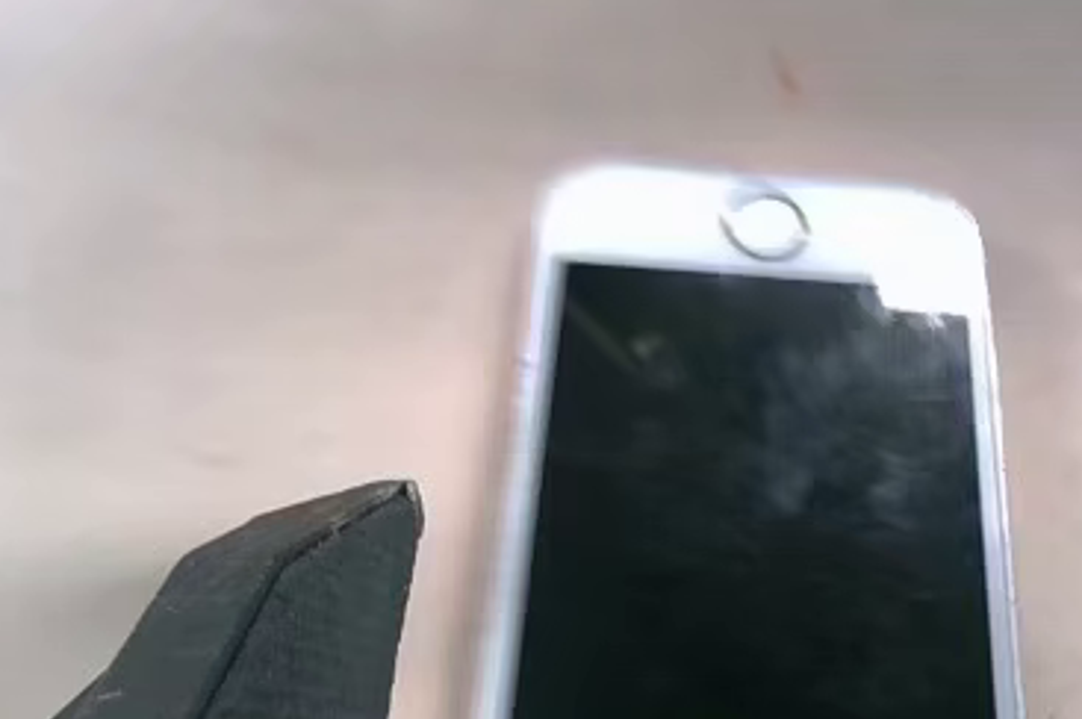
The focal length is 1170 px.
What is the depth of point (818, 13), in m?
0.173
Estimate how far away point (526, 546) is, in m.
0.122
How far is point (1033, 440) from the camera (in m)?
0.142
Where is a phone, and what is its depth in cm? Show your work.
Pixel: (765, 652)
Opposite edges: (476, 671), (1018, 671)
Span in pixels = 1018 − 476 = 542 px
Physical span ≈ 5.5 cm
Distance = focal length × physical span / span in pixels = 1170 × 5.5 / 542 = 11.9 cm
